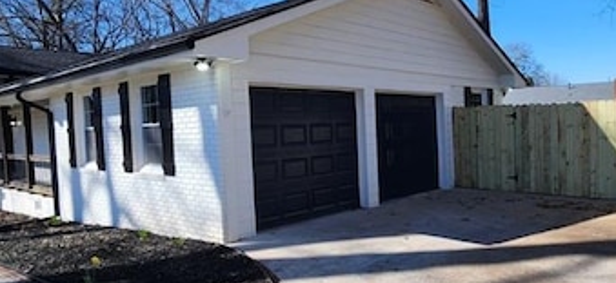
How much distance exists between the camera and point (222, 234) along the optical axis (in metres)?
7.04

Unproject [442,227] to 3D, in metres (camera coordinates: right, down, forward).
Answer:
(1.94, 1.23, 7.14)

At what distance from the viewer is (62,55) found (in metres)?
20.4

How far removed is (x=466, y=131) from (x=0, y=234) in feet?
29.8

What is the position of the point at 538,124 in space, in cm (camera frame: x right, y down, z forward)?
(454, -34, 961)

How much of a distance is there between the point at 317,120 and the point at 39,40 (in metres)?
25.1

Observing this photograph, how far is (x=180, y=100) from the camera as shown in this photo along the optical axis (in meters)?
7.49

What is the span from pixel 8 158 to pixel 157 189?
7.23 meters

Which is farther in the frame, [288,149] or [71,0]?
[71,0]

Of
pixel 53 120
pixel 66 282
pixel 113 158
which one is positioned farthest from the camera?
pixel 53 120

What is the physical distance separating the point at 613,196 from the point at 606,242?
341 cm

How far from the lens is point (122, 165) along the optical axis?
8.73 m

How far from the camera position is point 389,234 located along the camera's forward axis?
694cm

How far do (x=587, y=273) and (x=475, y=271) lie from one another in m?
1.08

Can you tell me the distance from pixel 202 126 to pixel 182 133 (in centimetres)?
50

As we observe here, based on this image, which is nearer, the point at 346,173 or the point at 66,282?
the point at 66,282

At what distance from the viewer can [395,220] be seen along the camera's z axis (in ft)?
25.9

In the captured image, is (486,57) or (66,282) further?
(486,57)

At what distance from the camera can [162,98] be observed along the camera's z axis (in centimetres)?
772

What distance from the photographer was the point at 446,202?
9.25 m

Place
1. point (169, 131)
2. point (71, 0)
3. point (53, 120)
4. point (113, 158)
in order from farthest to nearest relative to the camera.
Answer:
point (71, 0)
point (53, 120)
point (113, 158)
point (169, 131)

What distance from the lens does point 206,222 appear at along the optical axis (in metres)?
7.30

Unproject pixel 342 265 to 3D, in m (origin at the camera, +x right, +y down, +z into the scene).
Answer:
(0.40, 1.38, 5.67)
